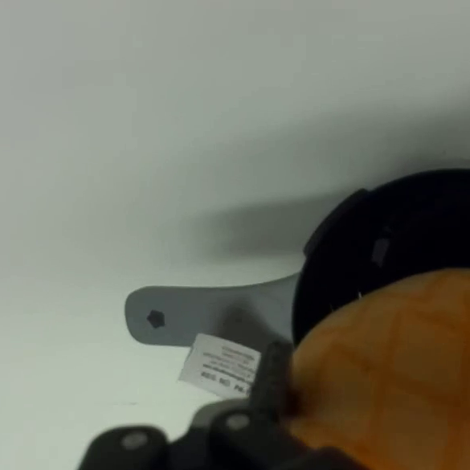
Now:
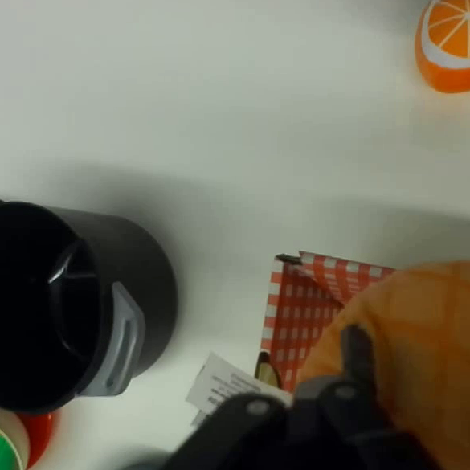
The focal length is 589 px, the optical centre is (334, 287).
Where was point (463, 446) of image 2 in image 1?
moved
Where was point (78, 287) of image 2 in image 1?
hidden
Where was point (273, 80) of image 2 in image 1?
out of view
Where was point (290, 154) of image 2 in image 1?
out of view
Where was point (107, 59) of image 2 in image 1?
out of view
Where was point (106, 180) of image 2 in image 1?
[374, 126]
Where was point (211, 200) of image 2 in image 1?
out of view
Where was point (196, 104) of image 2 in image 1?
out of view
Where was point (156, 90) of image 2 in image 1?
out of view
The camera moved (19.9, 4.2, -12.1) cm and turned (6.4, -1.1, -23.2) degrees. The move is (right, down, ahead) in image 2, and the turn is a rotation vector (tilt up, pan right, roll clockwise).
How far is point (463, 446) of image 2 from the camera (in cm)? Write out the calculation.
Match in image 1: it moved, so can't triangulate
Depth ≈ 13.9 cm
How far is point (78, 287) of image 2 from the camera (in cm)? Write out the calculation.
Match in image 1: hidden, so can't triangulate
Depth ≈ 39.7 cm
